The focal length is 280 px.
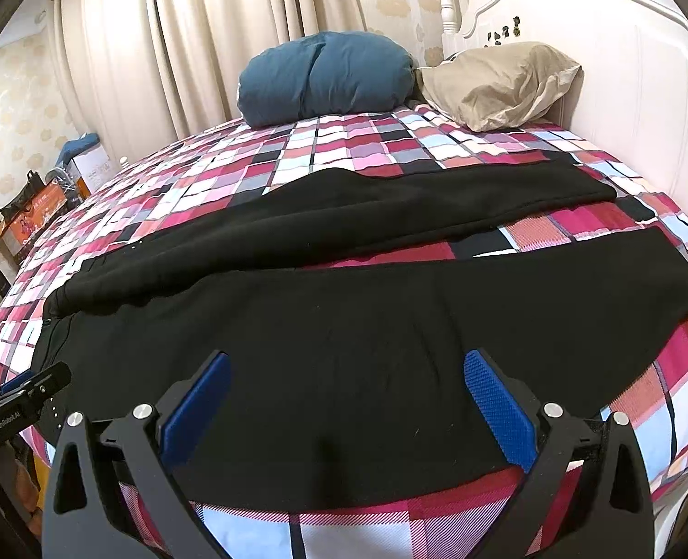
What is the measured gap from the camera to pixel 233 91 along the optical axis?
1.27 m

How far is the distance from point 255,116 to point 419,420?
0.90 metres

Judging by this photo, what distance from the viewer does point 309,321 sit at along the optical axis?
0.20 metres

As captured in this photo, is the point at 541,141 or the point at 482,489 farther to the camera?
the point at 541,141

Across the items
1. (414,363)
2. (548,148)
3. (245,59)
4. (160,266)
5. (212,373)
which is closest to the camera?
(212,373)

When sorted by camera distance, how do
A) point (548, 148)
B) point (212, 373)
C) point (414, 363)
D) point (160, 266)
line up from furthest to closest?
1. point (548, 148)
2. point (160, 266)
3. point (414, 363)
4. point (212, 373)

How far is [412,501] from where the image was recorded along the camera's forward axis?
0.11m

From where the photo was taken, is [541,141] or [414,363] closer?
[414,363]

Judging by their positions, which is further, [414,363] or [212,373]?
[414,363]

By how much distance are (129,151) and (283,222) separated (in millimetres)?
1949

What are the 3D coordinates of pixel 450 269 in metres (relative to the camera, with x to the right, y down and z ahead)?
(0.086, -0.008, 0.216)

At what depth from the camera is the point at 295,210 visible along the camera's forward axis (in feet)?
1.01

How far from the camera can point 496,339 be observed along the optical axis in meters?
0.17

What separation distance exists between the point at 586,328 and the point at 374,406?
16.6 centimetres

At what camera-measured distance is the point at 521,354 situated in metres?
0.15

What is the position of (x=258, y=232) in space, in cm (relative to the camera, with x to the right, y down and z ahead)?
(-7.9, -4.3, 24.9)

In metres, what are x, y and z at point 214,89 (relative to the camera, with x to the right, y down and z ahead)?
(-0.749, -1.078, 1.217)

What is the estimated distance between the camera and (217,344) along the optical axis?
0.20 m

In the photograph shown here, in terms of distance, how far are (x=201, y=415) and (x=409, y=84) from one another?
33.81 inches

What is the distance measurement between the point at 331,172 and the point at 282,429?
0.29 metres

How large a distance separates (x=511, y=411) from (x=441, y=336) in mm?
106

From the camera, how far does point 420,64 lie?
1.15 meters

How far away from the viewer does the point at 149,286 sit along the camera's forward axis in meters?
0.25
